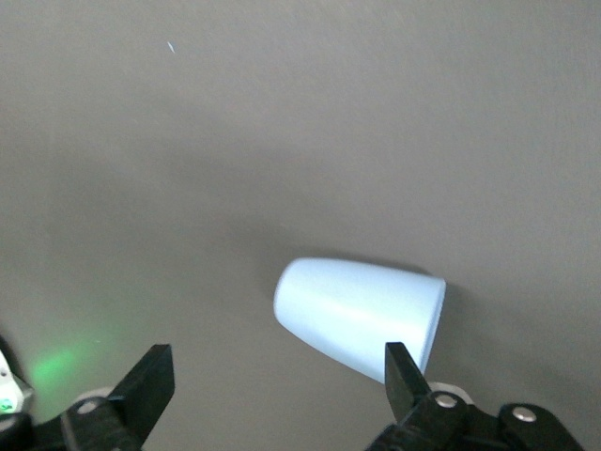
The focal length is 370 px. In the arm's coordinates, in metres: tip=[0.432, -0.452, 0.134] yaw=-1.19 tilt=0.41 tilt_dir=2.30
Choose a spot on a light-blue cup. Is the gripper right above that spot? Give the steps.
Light-blue cup: at (362, 315)
Going straight down, the gripper lands at: (336, 297)
Gap right in the image ≈ 0.019 m
Gap up in the image ≈ -0.007 m
Image right, in the arm's axes = (cos(yaw), sin(yaw)) = (cos(-1.19), sin(-1.19)) = (0.372, -0.928)
Image up, in the arm's axes = (-sin(yaw), cos(yaw)) = (0.928, 0.372)
Move = gap right × image right + gap up × image up = 0.019 × (0.372, -0.928) + (-0.007) × (0.928, 0.372) = (0.001, -0.020) m
Goal = tip + move = (0.432, -0.452) + (0.001, -0.020) = (0.433, -0.472) m
Distance to move = √(0.001² + (-0.020)²) = 0.02002 m
Lined up (within 0.02 m)? 0.02002 ≥ 0.02, so no
